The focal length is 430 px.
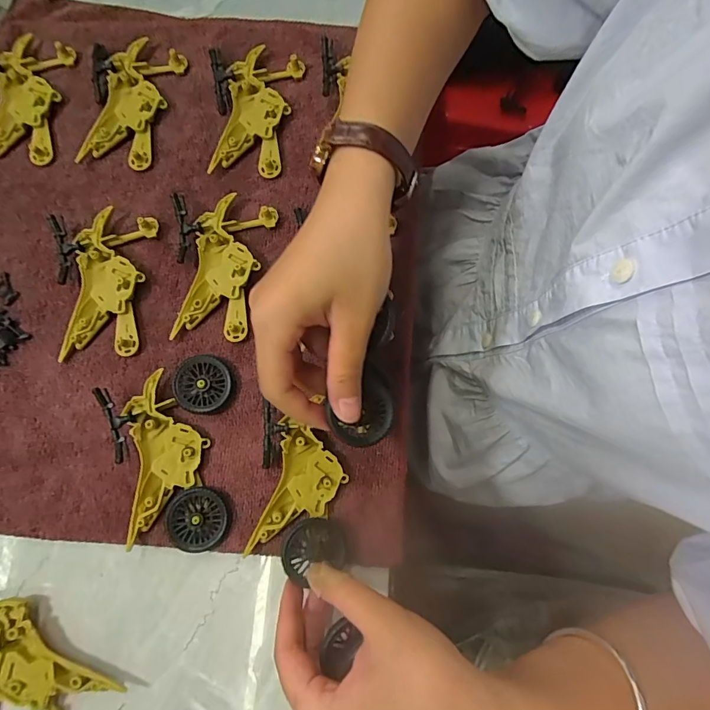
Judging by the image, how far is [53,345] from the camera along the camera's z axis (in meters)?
0.285

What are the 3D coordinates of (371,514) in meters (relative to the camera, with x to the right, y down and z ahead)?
(0.011, 0.099, 0.268)

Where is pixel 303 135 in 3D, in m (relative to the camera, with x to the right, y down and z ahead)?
(-0.039, -0.164, 0.321)

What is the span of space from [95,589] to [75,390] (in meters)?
0.125

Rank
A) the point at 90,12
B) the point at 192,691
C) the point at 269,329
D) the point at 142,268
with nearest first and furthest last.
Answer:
1. the point at 269,329
2. the point at 192,691
3. the point at 142,268
4. the point at 90,12

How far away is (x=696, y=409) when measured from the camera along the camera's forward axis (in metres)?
0.174

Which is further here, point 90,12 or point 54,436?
point 90,12

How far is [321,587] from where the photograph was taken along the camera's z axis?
233 millimetres

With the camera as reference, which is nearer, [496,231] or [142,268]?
[142,268]

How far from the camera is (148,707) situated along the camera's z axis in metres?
0.255

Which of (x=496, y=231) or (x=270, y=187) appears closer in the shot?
(x=270, y=187)

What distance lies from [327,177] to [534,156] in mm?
149

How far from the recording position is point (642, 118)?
18.4 cm

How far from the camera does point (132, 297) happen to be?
0.292 m

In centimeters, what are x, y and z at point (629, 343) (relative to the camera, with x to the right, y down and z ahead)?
(12.8, -0.5, 20.0)

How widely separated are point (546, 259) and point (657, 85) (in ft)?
0.362

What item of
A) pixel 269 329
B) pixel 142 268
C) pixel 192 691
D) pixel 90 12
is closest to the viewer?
pixel 269 329

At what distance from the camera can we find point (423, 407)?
1.468 ft

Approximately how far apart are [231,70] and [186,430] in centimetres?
26.3

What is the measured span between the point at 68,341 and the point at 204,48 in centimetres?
24.1

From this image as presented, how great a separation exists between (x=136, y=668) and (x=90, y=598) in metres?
0.050

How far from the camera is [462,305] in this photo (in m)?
0.387

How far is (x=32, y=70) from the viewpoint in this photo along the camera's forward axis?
31.8 cm
